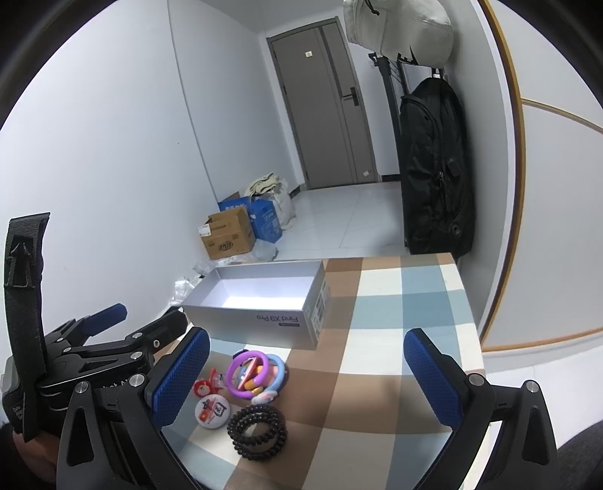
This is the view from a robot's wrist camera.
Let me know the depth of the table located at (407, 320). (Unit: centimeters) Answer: 24.9 centimeters from the camera.
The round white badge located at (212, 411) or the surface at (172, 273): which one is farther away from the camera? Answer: The surface at (172, 273), I'd say.
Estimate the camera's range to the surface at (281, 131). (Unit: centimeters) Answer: Estimated at 224.4 centimeters.
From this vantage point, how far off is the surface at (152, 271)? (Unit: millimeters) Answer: Roughly 955 millimeters from the viewpoint.
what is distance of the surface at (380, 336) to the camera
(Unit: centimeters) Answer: Somewhere near 24.2 centimeters.
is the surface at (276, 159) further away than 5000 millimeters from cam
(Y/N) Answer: N
